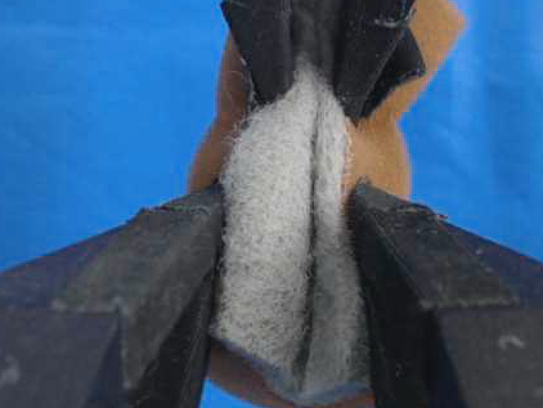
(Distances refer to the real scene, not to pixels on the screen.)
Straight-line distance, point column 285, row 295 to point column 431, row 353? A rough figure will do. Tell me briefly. Roughly 4 cm.
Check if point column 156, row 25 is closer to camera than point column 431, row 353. no
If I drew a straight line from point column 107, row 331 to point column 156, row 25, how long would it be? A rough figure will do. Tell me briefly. It's about 24 cm.
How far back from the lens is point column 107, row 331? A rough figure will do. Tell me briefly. About 8 cm.
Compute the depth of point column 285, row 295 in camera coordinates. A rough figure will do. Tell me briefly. Approximately 12 cm.
